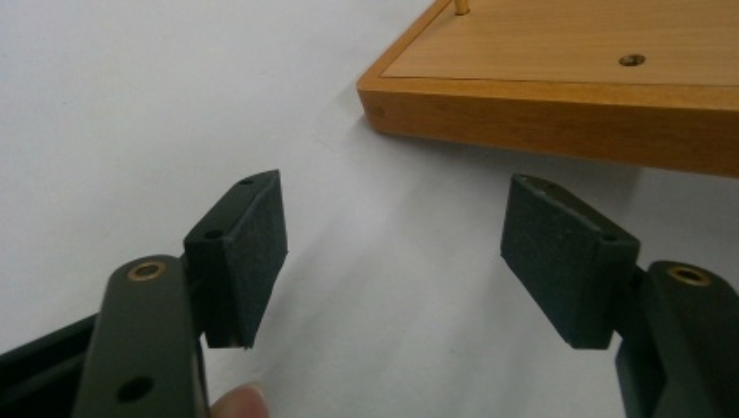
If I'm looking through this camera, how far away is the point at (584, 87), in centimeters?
11.0 centimeters
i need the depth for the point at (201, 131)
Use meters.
0.148 meters
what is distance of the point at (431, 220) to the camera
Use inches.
5.4 inches
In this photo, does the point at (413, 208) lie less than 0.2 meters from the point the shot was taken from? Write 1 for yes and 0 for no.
1
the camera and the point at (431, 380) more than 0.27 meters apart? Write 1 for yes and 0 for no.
0
